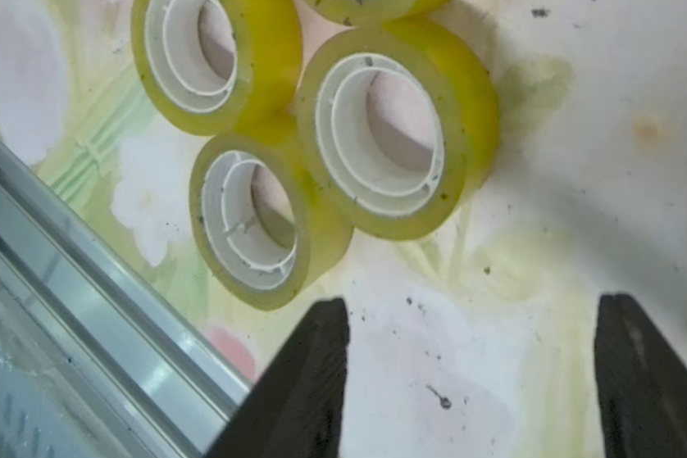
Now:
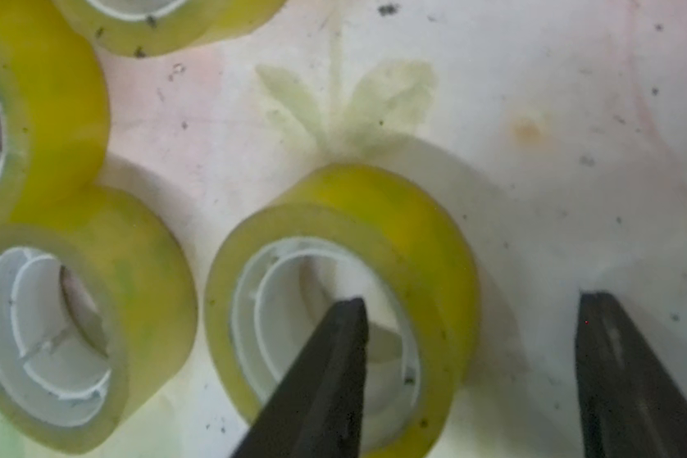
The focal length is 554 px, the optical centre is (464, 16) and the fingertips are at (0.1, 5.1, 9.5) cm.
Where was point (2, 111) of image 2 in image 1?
[234, 47]
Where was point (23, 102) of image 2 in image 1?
[251, 43]
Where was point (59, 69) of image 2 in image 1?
[275, 21]
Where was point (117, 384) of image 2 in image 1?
[300, 265]
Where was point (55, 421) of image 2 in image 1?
[249, 283]
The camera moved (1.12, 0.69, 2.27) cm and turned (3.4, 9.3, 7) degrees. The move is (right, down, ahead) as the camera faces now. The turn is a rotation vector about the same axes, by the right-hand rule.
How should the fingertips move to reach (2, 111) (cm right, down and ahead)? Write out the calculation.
In image 1: (234, 47)
Lens distortion: small
Corrected for the turn = (234, 47) rotated by (-3.4, -9.3, -7) degrees = (126, 121)
Disparity in x = 126 − 2 = 124 px
Pixels from centre = 126 − 464 = -338 px
Depth = (focal length × move right − pixels from centre × move ahead) / disparity = (554 × 1.12 − (-338) × 2.27) / 124 = (620.48 − (-767.26)) / 124 = 1387.74 / 124 = 11.2 cm
Right of the camera = (x − centre x) × depth / focal length = (2 − 464) × 11.2 / 554 = -9.3 cm
Down from the camera = (y − centre y) × depth / focal length = (111 − 16) × 11.2 / 554 = 1.9 cm
Offset = (right, down, depth) − fingertips = (-9.3, 1.9, 11.2) − (0.1, 5.1, 9.5) = (-9.4, -3.2, 1.7) cm
Between the fingers? no
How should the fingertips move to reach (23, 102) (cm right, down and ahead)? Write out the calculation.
In image 1: (251, 43)
Lens distortion: small
Corrected for the turn = (251, 43) rotated by (-3.4, -9.3, -7) degrees = (146, 114)
Disparity in x = 146 − 23 = 123 px
Pixels from centre = 146 − 464 = -318 px
Depth = (focal length × move right − pixels from centre × move ahead) / disparity = (554 × 1.12 − (-318) × 2.27) / 123 = (620.48 − (-721.86)) / 123 = 1342.34 / 123 = 10.9 cm
Right of the camera = (x − centre x) × depth / focal length = (23 − 464) × 10.9 / 554 = -8.7 cm
Down from the camera = (y − centre y) × depth / focal length = (102 − 16) × 10.9 / 554 = 1.7 cm
Offset = (right, down, depth) − fingertips = (-8.7, 1.7, 10.9) − (0.1, 5.1, 9.5) = (-8.8, -3.4, 1.4) cm
Between the fingers? no
